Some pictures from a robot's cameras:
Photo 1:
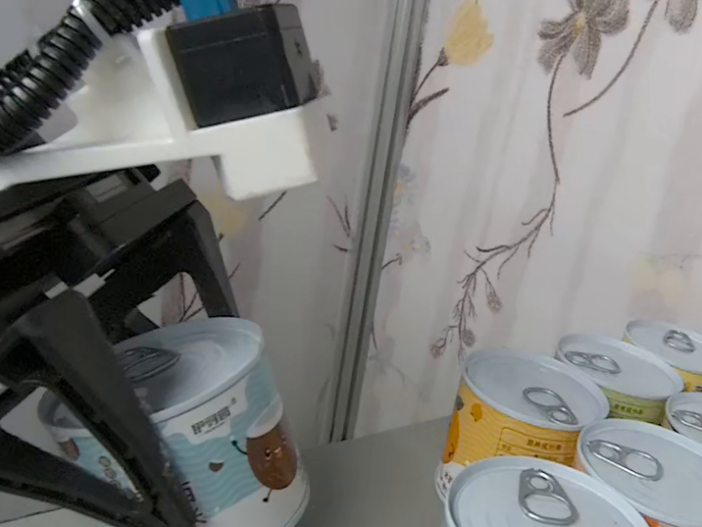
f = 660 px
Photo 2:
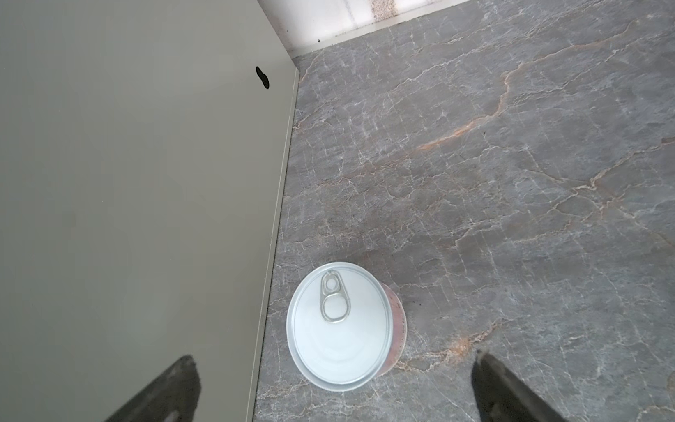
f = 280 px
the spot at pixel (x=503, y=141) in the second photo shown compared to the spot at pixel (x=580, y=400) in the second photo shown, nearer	the spot at pixel (x=580, y=400) in the second photo shown
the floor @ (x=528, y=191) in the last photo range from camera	0.228 metres
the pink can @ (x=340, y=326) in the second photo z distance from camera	0.185 metres
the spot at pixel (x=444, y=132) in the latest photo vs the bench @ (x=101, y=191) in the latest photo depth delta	0.124 metres
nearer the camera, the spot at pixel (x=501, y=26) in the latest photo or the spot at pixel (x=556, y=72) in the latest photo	the spot at pixel (x=556, y=72) in the latest photo
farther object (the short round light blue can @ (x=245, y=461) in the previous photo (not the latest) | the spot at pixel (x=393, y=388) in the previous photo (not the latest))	the spot at pixel (x=393, y=388) in the previous photo (not the latest)
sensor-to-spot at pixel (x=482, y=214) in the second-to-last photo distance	0.817 metres
